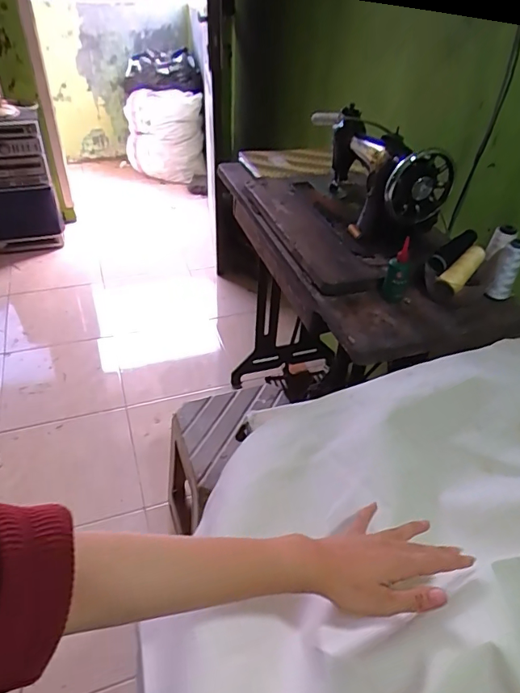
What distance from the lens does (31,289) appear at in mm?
2066

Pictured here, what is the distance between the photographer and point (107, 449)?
149.1 cm

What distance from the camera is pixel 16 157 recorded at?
204.9cm

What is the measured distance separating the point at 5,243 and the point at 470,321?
7.039 feet

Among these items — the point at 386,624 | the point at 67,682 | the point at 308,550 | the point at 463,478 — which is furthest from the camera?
the point at 67,682

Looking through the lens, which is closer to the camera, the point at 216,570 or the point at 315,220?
the point at 216,570

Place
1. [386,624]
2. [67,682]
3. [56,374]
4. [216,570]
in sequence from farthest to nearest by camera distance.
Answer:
[56,374] → [67,682] → [386,624] → [216,570]

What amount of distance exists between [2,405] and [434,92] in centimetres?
151.6

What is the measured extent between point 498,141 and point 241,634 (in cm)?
92.5

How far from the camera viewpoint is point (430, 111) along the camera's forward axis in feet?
3.748

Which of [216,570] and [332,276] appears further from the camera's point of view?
[332,276]

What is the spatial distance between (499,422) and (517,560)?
233 mm

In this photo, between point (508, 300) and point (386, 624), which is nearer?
point (386, 624)

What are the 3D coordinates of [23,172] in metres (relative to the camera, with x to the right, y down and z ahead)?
(-1.029, -0.758, 2.091)

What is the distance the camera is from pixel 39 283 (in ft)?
7.074

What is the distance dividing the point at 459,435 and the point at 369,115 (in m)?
0.795

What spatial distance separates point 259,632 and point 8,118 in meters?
2.219

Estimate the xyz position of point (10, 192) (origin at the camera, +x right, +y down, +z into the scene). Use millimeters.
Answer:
(-1113, -685, 2138)

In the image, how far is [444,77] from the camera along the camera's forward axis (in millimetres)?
1090

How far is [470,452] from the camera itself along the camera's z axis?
616mm

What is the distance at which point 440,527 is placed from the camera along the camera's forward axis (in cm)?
55.0

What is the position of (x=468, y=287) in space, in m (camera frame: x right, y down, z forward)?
(0.372, -0.106, 0.855)

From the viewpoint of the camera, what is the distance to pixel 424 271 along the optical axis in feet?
2.829
